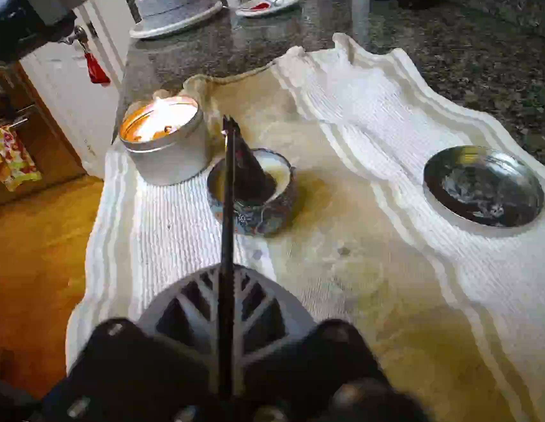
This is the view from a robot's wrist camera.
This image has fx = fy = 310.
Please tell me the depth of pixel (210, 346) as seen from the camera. Estimated at 0.079 m.
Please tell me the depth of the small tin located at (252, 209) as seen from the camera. Estimated at 0.186 m.
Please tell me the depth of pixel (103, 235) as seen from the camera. Estimated at 0.245 m.
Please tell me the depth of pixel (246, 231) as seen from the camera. Estimated at 0.214 m.
